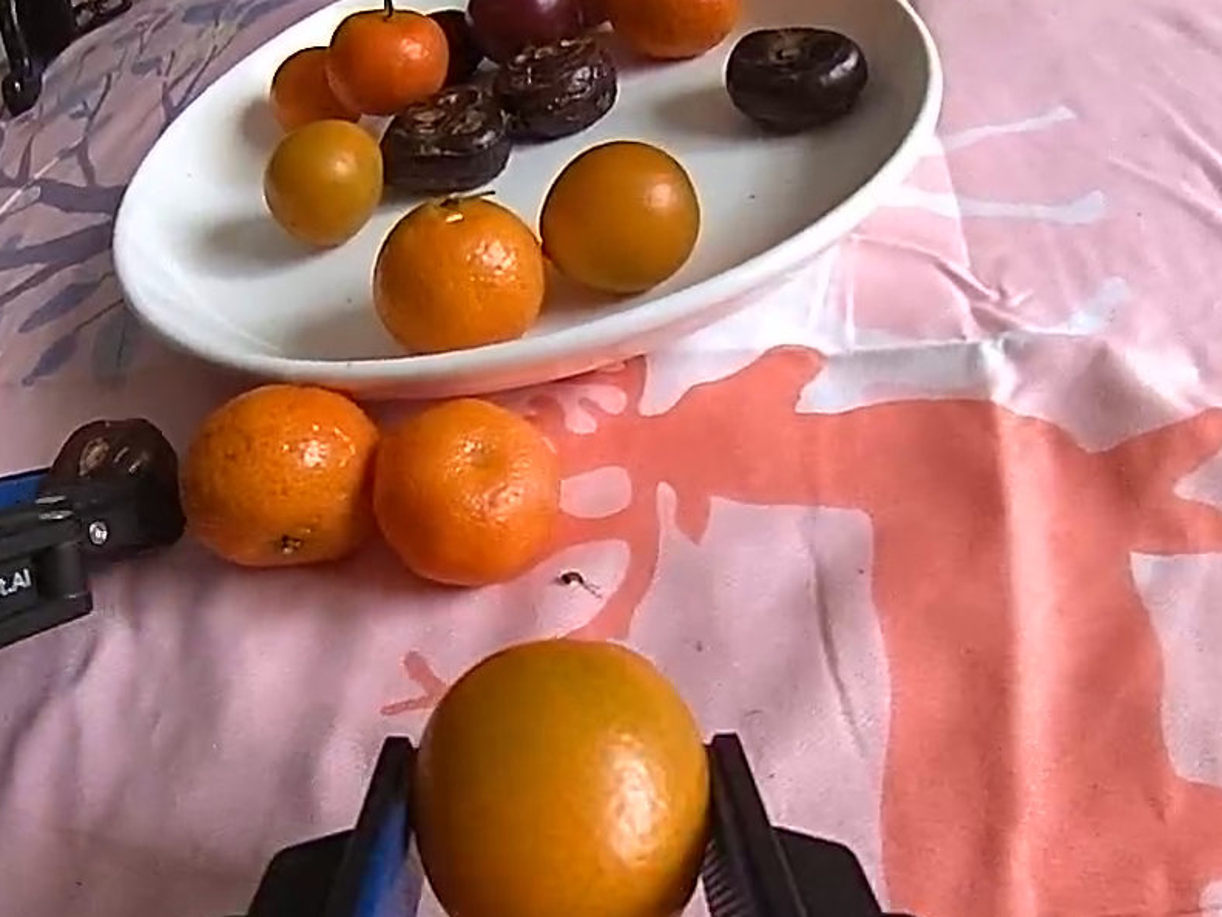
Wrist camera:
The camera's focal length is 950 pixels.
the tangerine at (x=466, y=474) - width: 3.7 cm.
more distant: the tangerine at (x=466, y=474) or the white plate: The white plate.
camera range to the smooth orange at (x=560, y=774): 9.8 cm.
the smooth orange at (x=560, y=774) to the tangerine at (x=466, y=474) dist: 9.3 cm.
